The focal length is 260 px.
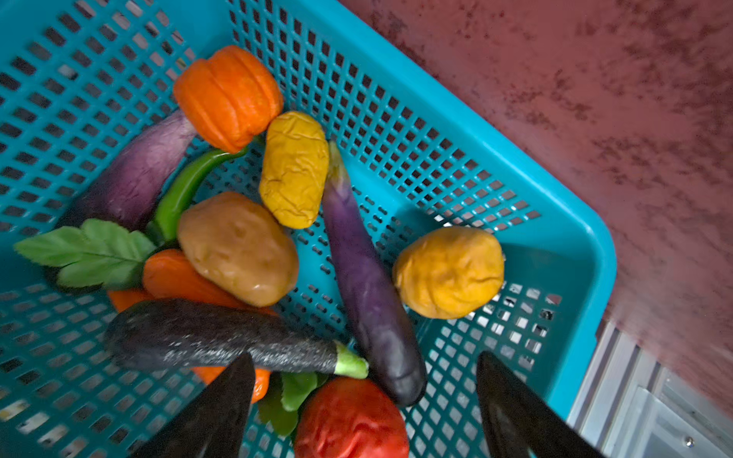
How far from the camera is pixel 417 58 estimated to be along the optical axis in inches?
6.04

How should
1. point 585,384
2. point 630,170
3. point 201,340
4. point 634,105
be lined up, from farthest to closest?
point 585,384, point 201,340, point 630,170, point 634,105

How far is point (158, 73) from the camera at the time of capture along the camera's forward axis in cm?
18.3

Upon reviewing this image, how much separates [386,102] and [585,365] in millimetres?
188

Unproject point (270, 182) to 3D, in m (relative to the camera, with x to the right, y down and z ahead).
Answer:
(-0.069, -0.031, 0.184)

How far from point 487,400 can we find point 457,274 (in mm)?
109

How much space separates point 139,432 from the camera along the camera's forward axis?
14.2 centimetres

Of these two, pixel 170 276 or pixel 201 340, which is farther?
pixel 170 276

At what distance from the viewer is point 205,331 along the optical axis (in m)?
0.15

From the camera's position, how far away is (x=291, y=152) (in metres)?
0.18

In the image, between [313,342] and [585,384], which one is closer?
[313,342]

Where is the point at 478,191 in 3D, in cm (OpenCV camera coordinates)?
(8.0, -2.6, 18.7)

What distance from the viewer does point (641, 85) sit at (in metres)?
0.10

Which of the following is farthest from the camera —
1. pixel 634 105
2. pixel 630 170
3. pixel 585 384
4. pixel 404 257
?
pixel 585 384

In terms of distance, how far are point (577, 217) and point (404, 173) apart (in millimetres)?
117

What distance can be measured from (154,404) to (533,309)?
0.816 feet

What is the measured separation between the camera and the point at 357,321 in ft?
0.64

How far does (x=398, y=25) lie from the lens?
0.14 m

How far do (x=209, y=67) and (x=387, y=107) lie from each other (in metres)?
0.12

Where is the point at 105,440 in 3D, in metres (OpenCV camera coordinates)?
(-0.132, 0.100, 0.130)

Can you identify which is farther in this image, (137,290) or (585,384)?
(585,384)

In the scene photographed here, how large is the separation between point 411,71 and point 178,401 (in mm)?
241

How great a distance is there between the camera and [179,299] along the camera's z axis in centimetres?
16.3
